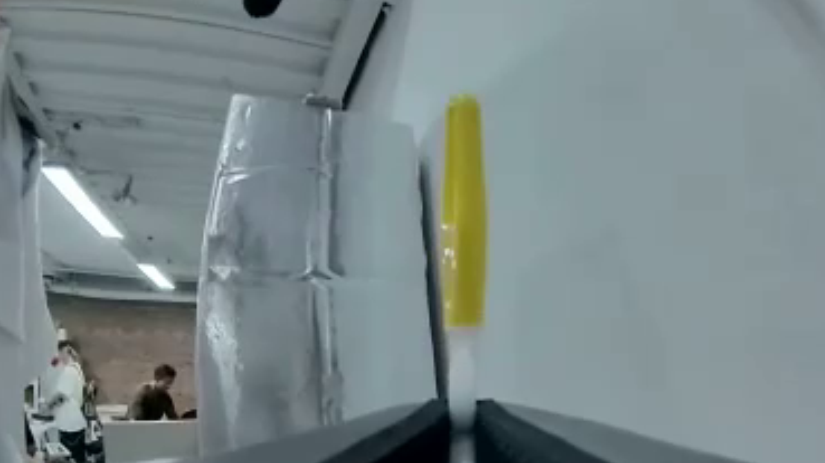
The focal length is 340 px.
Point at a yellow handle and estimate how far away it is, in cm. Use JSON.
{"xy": [466, 204], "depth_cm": 11.8}
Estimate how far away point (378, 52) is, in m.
1.197
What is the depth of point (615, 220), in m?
0.330
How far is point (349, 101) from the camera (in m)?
1.555
